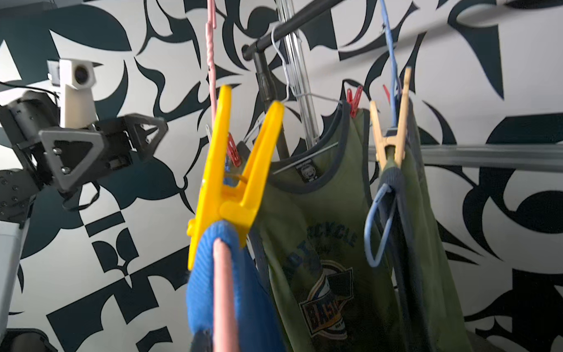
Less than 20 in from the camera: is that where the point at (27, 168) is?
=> yes
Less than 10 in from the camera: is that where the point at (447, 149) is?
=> no
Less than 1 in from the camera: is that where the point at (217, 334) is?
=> no
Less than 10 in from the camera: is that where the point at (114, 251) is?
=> no
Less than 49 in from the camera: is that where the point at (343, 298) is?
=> yes
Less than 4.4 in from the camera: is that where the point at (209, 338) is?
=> yes
